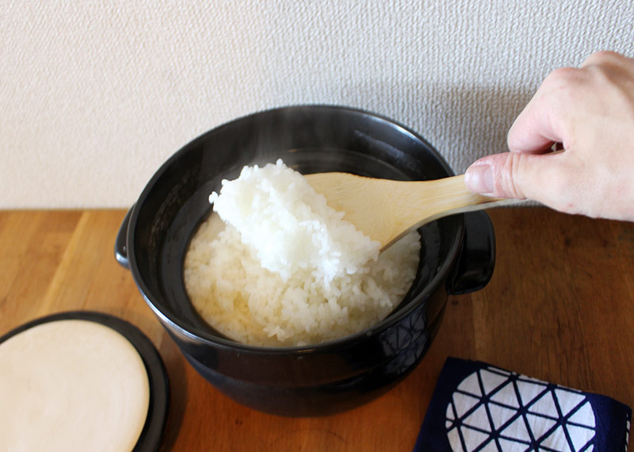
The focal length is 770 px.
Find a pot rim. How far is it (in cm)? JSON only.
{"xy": [288, 349], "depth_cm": 41.9}
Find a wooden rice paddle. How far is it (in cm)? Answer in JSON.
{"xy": [396, 201], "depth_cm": 49.5}
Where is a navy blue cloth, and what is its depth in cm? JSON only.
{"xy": [517, 415], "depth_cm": 48.0}
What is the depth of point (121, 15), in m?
0.55
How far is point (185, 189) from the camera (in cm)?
55.3
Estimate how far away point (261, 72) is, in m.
0.57
